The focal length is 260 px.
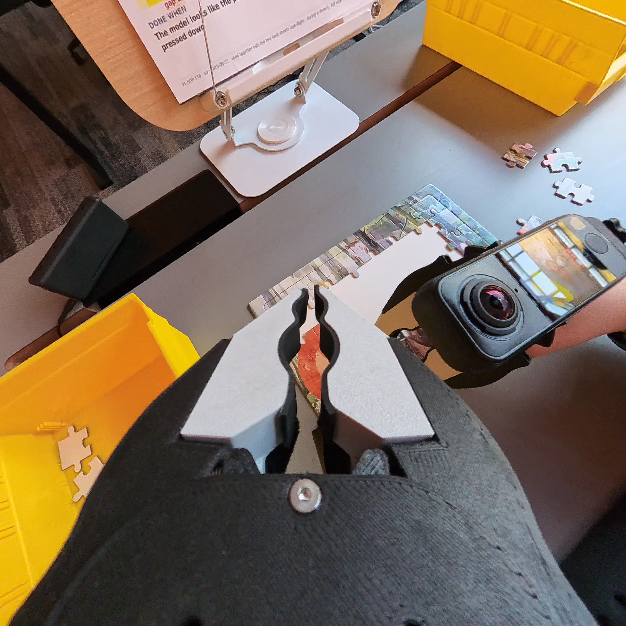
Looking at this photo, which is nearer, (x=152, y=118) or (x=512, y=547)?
(x=512, y=547)

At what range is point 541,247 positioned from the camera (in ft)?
0.40

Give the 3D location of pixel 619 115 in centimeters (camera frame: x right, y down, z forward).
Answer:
(42.9, -27.7, 36.8)

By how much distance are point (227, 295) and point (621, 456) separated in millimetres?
440

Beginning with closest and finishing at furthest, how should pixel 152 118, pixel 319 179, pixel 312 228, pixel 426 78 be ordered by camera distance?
pixel 152 118 → pixel 312 228 → pixel 319 179 → pixel 426 78

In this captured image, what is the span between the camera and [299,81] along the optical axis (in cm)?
41.0

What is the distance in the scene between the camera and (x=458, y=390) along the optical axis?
277mm

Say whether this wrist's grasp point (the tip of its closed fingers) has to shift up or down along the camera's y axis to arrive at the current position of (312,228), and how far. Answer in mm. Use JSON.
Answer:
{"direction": "up", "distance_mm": 102}

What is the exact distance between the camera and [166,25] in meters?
0.22

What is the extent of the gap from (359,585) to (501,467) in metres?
0.04

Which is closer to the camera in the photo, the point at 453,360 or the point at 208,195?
the point at 453,360

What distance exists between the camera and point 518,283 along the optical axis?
11.1 centimetres

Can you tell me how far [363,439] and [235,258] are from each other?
332 mm

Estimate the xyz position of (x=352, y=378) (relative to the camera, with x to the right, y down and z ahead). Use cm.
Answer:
(1.2, 2.0, 8.0)

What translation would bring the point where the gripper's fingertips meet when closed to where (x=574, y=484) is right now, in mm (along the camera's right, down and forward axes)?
(242, 173, 90)

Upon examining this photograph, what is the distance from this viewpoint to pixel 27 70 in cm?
184.5

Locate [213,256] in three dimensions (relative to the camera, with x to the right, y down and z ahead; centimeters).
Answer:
(-13.8, -7.8, 36.2)

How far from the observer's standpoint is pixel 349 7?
268 millimetres

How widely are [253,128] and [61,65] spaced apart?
258.8 cm

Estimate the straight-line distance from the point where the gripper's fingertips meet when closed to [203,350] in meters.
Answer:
0.22

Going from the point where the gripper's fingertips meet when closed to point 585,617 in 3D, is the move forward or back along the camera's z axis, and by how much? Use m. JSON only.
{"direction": "back", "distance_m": 0.113}

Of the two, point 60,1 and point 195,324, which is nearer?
point 60,1

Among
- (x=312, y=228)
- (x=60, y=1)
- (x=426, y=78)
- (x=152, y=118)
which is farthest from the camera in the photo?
(x=426, y=78)

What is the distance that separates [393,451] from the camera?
62 mm

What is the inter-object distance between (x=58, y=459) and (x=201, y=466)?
367 millimetres

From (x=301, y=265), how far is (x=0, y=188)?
220.4 centimetres

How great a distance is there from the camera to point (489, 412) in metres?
0.27
